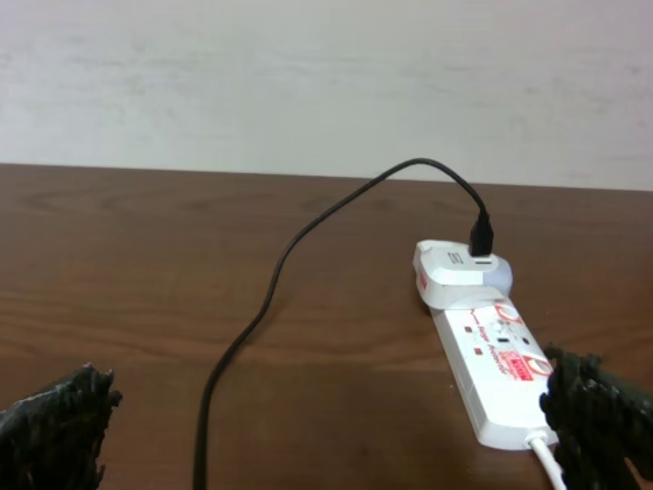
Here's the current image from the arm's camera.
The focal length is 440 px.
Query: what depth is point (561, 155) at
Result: Maybe 61.6 cm.
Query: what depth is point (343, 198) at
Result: Maybe 56.7 cm.
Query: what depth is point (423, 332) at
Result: Maybe 36.0 cm.
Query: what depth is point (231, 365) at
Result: Maybe 31.9 cm.
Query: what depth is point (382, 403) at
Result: Maybe 29.8 cm.
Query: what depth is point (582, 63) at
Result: Maybe 55.5 cm.
